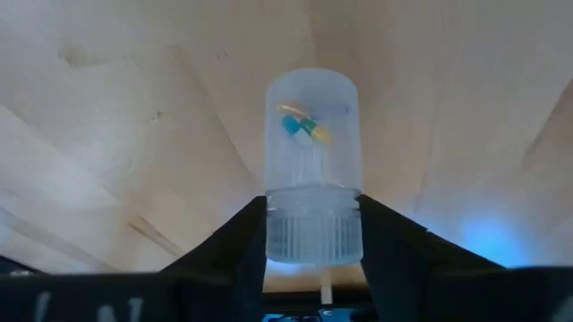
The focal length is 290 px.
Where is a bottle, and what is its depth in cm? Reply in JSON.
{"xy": [313, 173], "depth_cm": 9.5}
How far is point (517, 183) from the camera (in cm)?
15.4
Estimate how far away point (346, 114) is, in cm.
10.6
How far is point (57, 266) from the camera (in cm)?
31.6
